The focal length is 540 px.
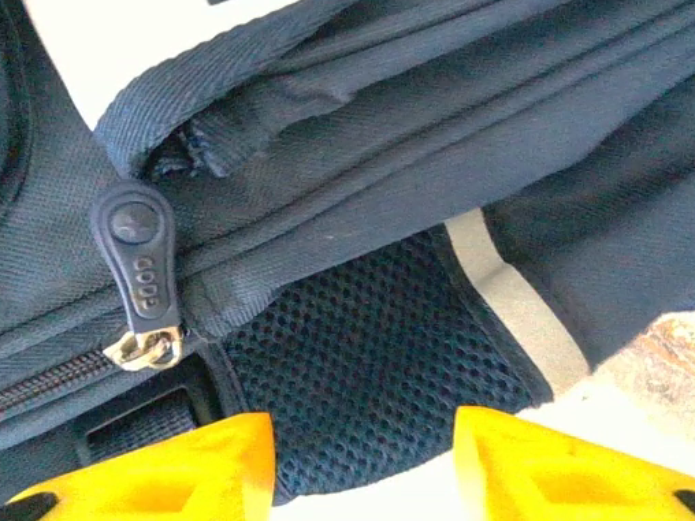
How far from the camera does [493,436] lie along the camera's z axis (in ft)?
0.259

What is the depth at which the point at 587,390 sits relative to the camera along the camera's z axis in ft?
0.648

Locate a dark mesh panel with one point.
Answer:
(357, 358)

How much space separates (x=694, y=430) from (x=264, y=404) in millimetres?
160

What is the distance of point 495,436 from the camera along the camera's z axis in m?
0.079

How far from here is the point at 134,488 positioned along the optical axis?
0.074 metres

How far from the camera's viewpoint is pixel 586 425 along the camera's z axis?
0.650ft

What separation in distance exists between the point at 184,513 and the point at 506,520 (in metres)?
0.038

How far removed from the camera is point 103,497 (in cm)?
6.7

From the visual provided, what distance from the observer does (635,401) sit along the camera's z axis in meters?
0.196

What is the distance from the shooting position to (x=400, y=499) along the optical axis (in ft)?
0.669

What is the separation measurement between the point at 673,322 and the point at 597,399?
4.1cm

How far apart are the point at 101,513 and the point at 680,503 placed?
66 millimetres

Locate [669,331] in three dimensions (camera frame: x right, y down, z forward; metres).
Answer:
(0.119, 0.026, 0.195)

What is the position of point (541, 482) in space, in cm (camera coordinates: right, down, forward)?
(2.6, 2.9, 7.2)
